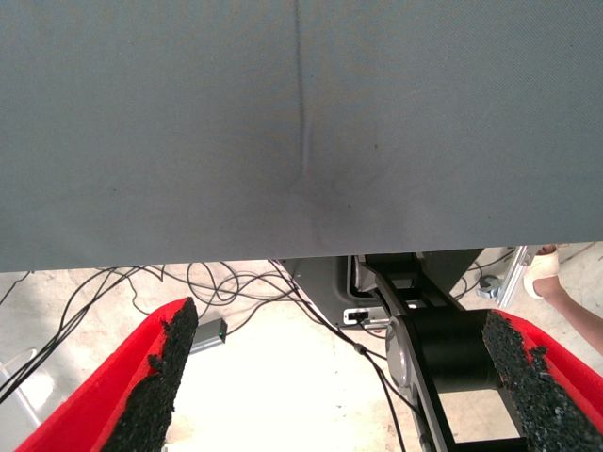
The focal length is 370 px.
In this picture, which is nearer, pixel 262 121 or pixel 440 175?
pixel 262 121

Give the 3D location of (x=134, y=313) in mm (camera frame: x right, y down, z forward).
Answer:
(-621, 298, 1303)

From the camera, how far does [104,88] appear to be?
0.670 ft

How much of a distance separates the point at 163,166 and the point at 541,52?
23.7cm

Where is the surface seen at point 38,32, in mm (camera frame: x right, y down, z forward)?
(-141, -103, 190)

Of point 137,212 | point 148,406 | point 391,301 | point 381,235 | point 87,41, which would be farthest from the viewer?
point 391,301

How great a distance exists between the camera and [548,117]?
0.23 metres

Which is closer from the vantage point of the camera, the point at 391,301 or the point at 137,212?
the point at 137,212

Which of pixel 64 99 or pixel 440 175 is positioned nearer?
pixel 64 99

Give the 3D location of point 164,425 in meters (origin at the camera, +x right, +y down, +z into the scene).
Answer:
(-0.030, 0.041, 0.076)

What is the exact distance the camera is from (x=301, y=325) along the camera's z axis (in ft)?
4.46

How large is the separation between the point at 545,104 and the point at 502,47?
0.05 metres

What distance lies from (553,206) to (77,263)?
0.34m

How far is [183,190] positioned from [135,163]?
1.29 inches

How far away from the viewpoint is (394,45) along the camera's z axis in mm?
205

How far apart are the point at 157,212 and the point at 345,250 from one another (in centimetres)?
13.3

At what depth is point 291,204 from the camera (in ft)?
0.81

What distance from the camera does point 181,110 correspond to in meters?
0.21

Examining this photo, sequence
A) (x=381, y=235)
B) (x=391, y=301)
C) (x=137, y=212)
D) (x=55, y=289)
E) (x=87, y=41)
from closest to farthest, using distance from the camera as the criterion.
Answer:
(x=87, y=41) < (x=137, y=212) < (x=381, y=235) < (x=391, y=301) < (x=55, y=289)

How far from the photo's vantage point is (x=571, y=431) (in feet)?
0.22

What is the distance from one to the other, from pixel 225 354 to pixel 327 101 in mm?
1363

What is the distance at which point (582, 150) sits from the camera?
0.800ft

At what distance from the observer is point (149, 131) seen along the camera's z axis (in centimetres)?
21.8
